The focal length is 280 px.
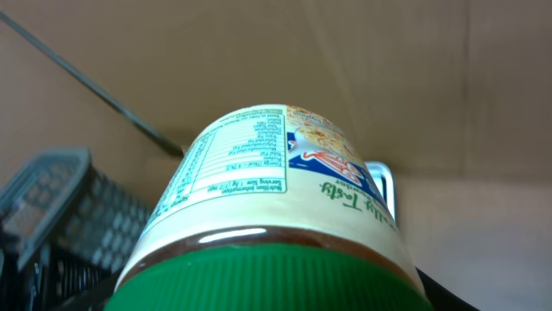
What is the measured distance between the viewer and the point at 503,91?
0.970ft

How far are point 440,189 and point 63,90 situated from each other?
0.963 m

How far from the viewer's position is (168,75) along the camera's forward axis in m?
0.522

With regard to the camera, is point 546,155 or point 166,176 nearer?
point 546,155

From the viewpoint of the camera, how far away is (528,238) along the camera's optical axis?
36.8cm

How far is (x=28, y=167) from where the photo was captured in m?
0.618

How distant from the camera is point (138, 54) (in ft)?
1.640

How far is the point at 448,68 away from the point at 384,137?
6.05 inches

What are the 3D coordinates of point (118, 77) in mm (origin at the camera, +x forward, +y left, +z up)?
(606, 338, 167)

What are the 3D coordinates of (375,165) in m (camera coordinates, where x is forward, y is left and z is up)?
(0.440, -0.161, -0.018)

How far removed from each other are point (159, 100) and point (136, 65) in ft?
0.350

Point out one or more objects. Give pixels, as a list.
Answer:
- green lid (269,281)

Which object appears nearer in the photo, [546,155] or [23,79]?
[546,155]

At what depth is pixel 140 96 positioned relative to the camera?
2.118 ft

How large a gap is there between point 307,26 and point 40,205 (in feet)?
2.281

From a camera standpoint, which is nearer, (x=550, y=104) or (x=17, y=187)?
(x=550, y=104)

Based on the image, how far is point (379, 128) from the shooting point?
42.1cm

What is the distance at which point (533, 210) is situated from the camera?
38.2cm
